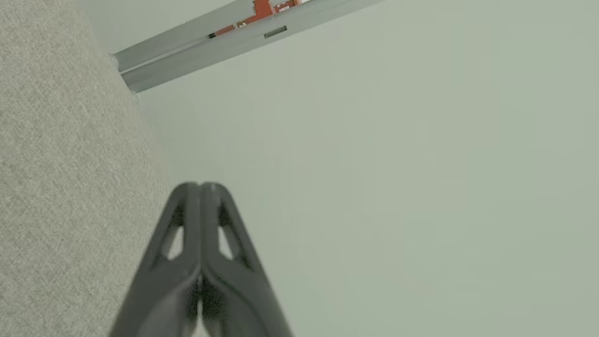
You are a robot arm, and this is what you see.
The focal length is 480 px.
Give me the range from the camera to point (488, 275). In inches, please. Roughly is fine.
Around 40 inches
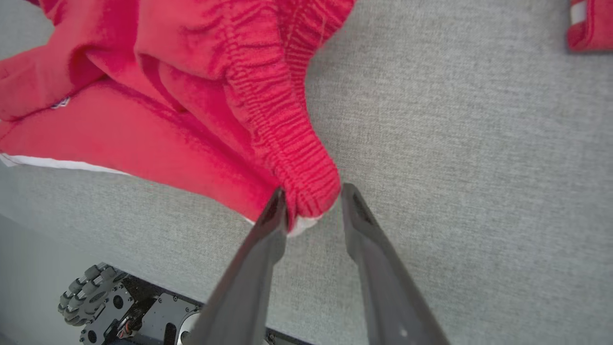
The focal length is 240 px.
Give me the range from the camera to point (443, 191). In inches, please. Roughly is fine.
Around 4 inches
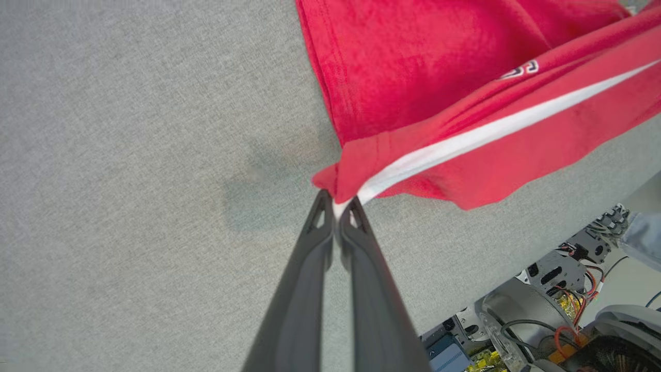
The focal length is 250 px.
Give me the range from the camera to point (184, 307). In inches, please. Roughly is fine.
Around 9 inches
